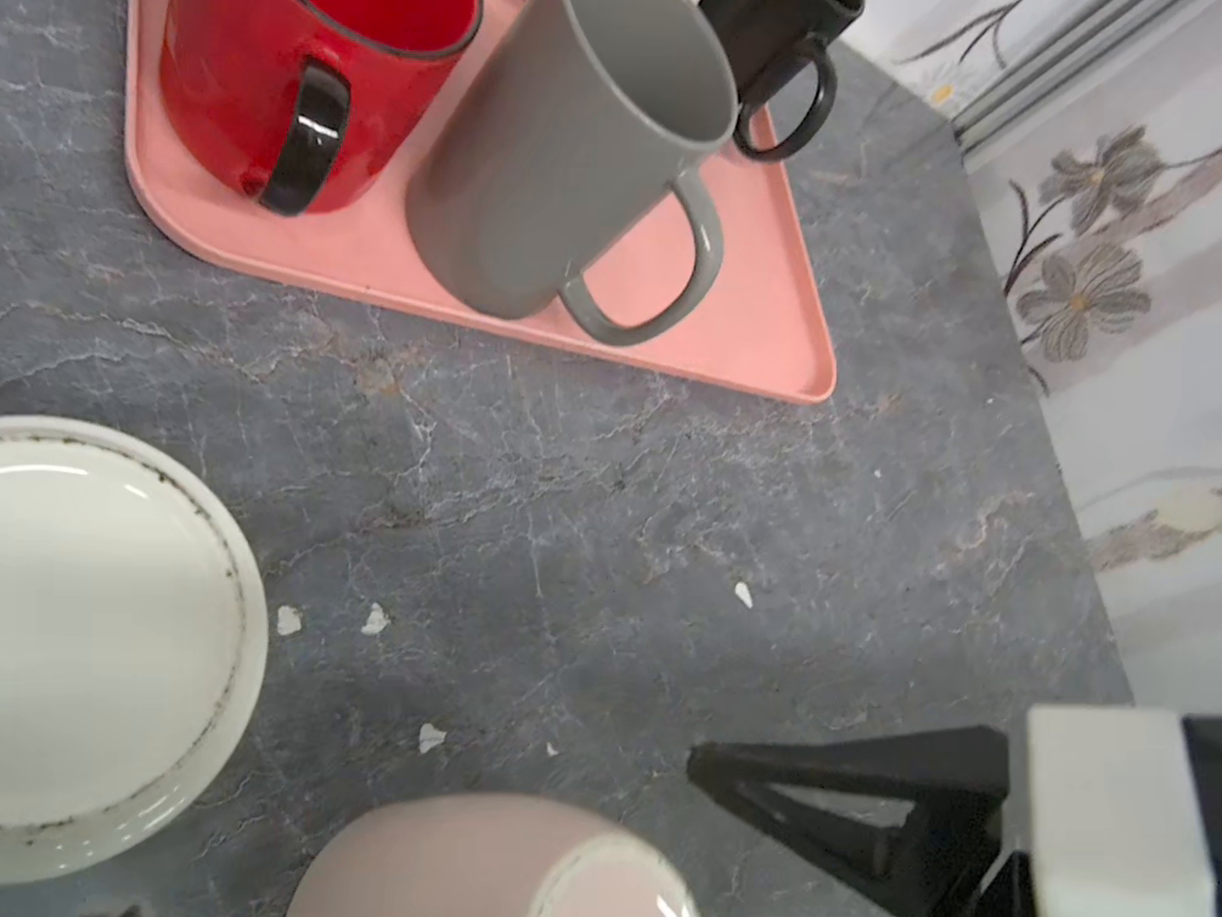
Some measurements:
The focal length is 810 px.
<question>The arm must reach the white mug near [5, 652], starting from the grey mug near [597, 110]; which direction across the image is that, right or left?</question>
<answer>Left</answer>
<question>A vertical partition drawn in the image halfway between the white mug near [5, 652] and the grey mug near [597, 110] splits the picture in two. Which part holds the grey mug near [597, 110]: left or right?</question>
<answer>Right</answer>
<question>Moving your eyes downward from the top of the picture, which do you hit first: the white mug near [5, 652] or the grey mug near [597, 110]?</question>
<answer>The grey mug</answer>
